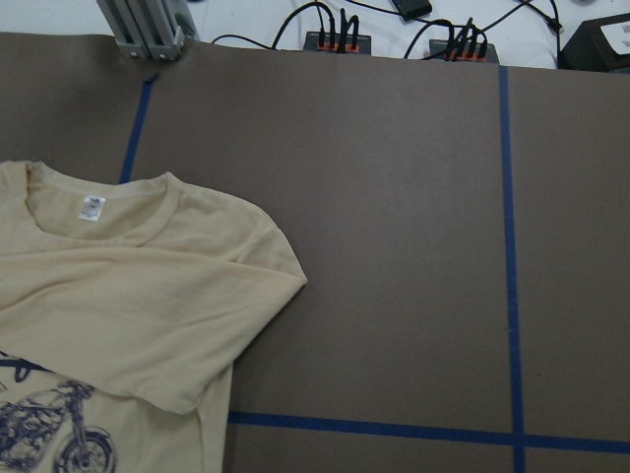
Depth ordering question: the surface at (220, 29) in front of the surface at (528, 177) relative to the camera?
no
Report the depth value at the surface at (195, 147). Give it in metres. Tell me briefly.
Looks like 0.486 metres.
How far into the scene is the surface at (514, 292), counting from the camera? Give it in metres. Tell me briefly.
0.439 metres, roughly.
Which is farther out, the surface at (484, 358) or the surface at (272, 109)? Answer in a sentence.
The surface at (272, 109) is the farther one.
